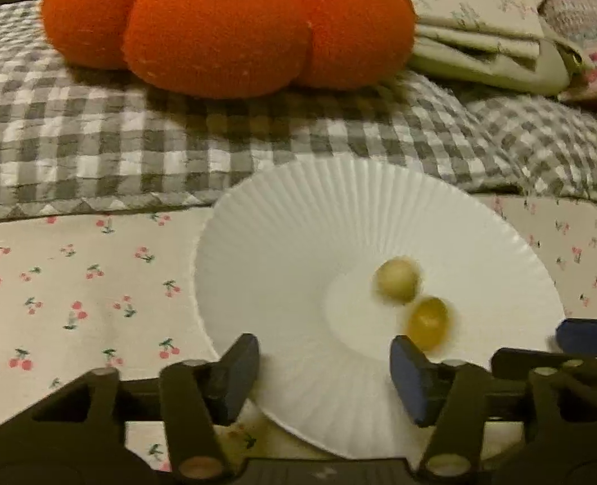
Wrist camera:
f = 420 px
**Question:** What distance is the cherry-print quilt seen at (20, 295) from the camera at? (in inches) Digits only.
**Answer:** 8.2

**Question:** Which of the spot at pixel (297, 242) or the spot at pixel (532, 166) is the shorter distance from the camera?
**Answer:** spot at pixel (297, 242)

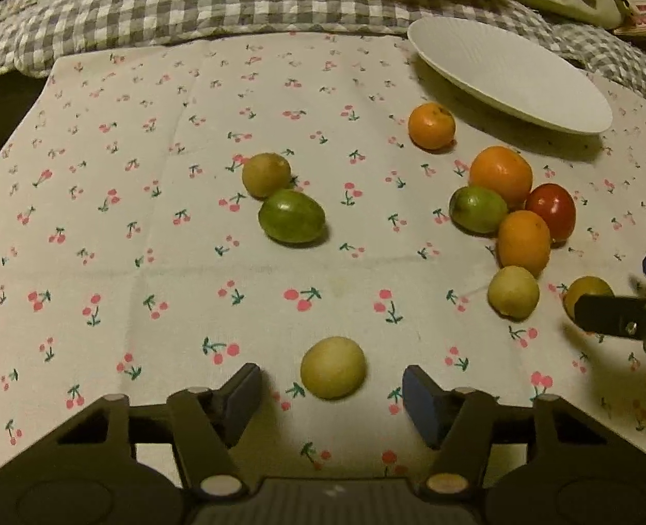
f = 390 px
**Question:** What distance is the pale yellow fruit seen at (333, 367) from the camera at? (in inches) Digits only.
**Answer:** 5.8

**Question:** Which of the spot at pixel (447, 3) or the spot at pixel (119, 239) is the shorter distance from the camera?
**Answer:** spot at pixel (119, 239)

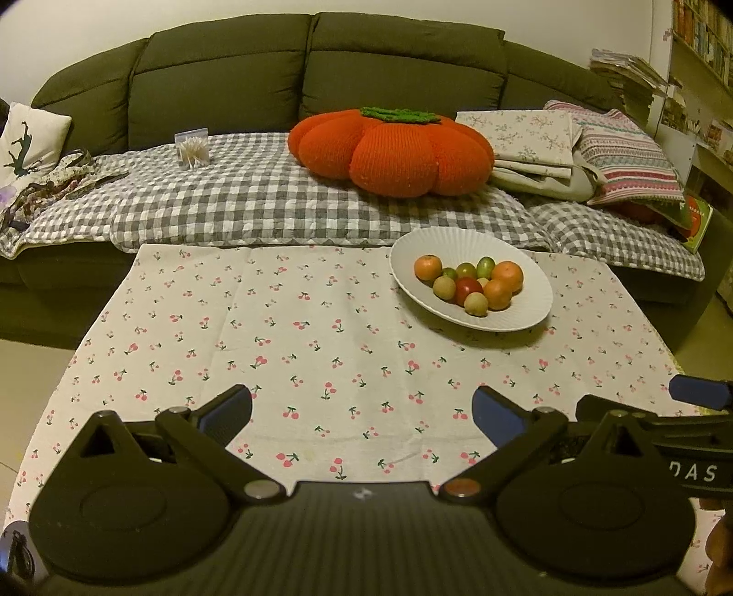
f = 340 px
**Question:** What distance is the orange knitted pumpkin cushion seen at (394, 151) from the camera at? (in inches) Digits only.
**Answer:** 17.5

**Question:** Which of the tabletop seen at (297, 349) or the spot at pixel (328, 181) is the shorter distance from the camera?
**Answer:** tabletop seen at (297, 349)

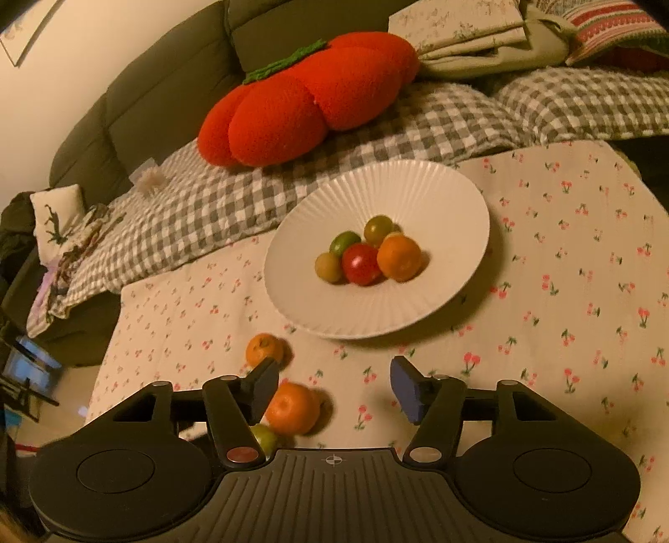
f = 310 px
**Question:** What distance is the spot at pixel (218, 469) from the camera at? (in inches) Digits only.
**Answer:** 2.1

**Question:** Which of the white plate seen at (418, 184) or the spot at pixel (317, 179) is the shorter distance from the camera?
**Answer:** white plate seen at (418, 184)

